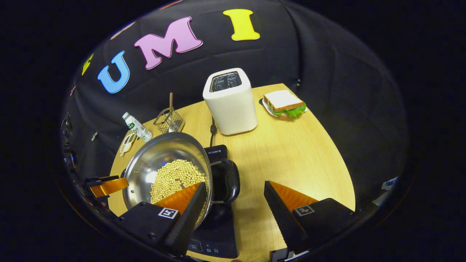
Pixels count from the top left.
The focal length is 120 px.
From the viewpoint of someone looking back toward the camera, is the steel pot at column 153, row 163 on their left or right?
right
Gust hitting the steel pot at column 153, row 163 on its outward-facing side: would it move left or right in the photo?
right
